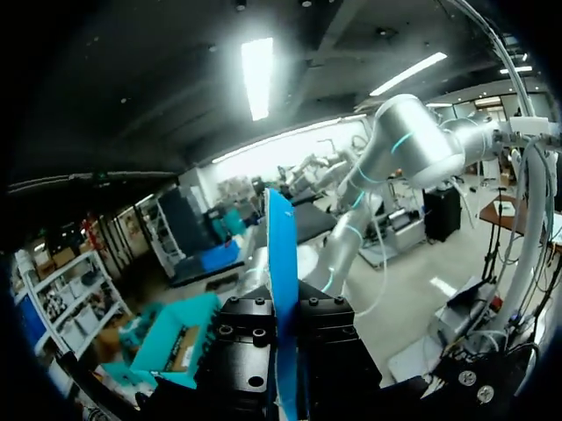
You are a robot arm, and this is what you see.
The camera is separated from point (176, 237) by 1.69 meters.
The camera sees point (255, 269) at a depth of 0.42 meters.
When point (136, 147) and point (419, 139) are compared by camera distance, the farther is point (136, 147).
